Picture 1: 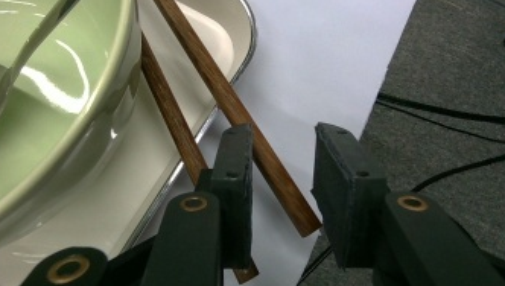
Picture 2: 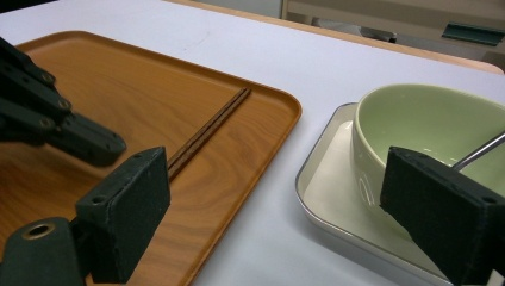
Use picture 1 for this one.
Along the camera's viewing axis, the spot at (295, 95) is 14.3 centimeters out.
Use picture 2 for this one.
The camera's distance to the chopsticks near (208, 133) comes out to 23.4 centimeters.
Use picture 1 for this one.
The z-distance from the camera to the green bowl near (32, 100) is 12.0 centimeters.
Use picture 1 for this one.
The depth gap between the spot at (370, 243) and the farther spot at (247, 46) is 5.4 centimeters.
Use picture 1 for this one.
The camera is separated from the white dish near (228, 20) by 14.1 centimeters.
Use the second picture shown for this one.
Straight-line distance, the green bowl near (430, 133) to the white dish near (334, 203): 9.5 centimeters.
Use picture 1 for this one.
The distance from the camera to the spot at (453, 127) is 84.6 centimeters.
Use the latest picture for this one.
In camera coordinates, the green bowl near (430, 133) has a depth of 20.0 centimeters.
